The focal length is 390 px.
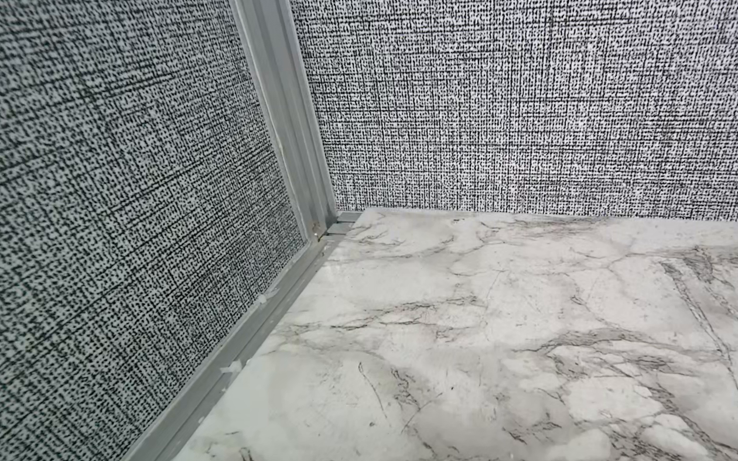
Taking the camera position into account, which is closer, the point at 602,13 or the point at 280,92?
the point at 602,13

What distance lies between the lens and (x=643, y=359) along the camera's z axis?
9.13 inches

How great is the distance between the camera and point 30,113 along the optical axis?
289 mm

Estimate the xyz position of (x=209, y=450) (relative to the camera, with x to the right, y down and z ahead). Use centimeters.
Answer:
(-9.3, 12.5, 24.7)

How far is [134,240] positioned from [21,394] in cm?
11.2

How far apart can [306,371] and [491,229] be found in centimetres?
23.2

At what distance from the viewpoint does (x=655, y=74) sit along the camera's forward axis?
356 millimetres

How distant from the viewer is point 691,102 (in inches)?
13.80

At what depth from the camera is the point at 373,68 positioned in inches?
18.33

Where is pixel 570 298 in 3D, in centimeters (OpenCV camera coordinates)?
(16.6, 5.2, 29.6)

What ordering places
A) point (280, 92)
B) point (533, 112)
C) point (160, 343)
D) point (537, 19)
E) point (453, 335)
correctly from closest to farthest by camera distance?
point (453, 335)
point (160, 343)
point (537, 19)
point (533, 112)
point (280, 92)

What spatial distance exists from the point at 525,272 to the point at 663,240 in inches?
5.79

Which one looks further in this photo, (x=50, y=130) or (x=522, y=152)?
(x=522, y=152)

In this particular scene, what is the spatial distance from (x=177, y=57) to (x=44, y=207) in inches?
6.18

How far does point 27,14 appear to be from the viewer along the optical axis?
0.958 ft

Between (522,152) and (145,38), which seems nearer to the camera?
(145,38)

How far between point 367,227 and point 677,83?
1.128 feet

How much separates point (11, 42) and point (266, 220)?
0.744ft

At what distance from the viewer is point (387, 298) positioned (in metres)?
0.34

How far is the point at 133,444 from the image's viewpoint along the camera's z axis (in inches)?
12.93

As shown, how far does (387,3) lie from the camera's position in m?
0.43

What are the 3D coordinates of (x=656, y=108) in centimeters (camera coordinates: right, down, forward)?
(29.2, -11.8, 36.5)

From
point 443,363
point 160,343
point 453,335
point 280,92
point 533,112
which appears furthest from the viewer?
point 280,92
